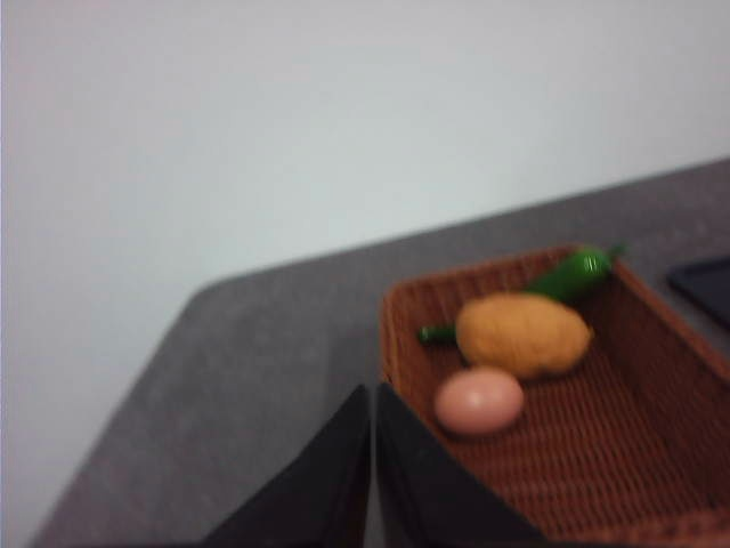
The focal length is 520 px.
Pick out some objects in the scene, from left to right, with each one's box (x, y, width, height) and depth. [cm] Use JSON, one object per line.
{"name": "brown tray", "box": [381, 245, 349, 302], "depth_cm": 31.7}
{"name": "green pepper", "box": [417, 245, 207, 97], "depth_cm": 40.5}
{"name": "pink egg-shaped object", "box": [435, 366, 90, 70], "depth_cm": 33.1}
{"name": "dark flat object", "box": [667, 256, 63, 73], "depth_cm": 46.8}

